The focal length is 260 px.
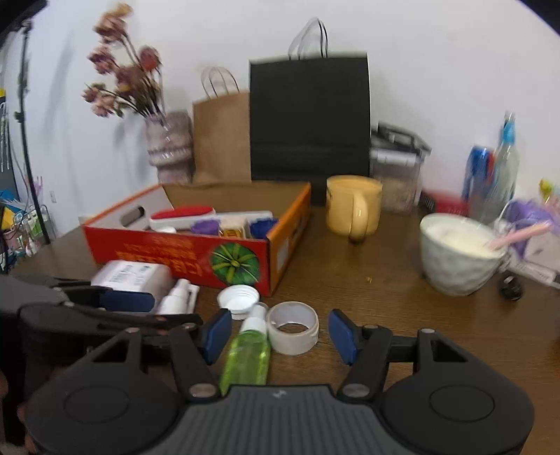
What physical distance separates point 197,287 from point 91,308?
0.573ft

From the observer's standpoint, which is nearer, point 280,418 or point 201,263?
point 280,418

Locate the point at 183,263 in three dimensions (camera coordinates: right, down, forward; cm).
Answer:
(-11.5, 1.3, 29.5)

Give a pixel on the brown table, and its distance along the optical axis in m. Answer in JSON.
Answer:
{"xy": [368, 273], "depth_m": 0.319}

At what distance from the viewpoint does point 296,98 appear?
45.7 centimetres

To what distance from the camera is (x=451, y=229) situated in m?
0.29

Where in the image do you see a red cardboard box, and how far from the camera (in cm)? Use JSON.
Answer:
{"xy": [182, 252], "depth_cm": 28.6}

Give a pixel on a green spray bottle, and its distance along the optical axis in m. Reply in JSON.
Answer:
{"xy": [247, 354], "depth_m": 0.184}

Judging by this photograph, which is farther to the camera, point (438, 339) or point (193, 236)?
point (193, 236)

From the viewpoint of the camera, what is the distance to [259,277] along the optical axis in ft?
0.90

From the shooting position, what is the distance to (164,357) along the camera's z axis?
81mm

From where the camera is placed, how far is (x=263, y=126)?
51.0 cm

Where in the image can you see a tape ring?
(293,327)

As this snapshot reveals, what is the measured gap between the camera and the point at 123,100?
0.57m

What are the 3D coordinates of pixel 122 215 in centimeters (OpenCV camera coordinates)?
(-29.3, -6.8, 41.8)

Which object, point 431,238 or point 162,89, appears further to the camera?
point 162,89

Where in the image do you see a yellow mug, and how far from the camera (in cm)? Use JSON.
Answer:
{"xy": [354, 207], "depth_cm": 36.2}

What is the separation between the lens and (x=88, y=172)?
0.96 metres

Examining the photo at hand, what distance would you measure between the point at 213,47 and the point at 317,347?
754 mm

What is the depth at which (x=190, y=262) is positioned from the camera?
0.952 feet

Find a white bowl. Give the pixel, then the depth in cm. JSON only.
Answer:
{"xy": [459, 254], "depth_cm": 22.5}

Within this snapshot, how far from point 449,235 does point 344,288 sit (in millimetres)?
155

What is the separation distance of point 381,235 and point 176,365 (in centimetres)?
40.4
